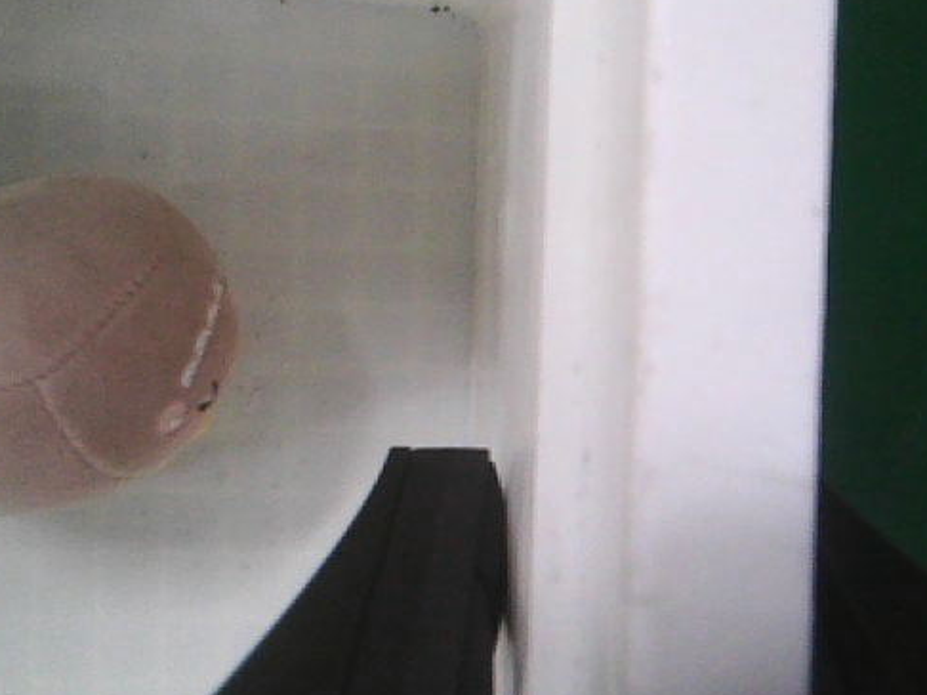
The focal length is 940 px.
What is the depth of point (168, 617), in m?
0.27
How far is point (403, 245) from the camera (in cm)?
28.4
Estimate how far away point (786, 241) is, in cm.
7.9
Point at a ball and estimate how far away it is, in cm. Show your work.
Position in the image: (103, 302)
Endpoints: (106, 178), (106, 489)
Size in the image = 489 - 178 = 311 px
Physical size ≈ 7.1 cm
Distance = focal length · physical size / size in the image = 940 · 7.1 / 311 = 21.5 cm
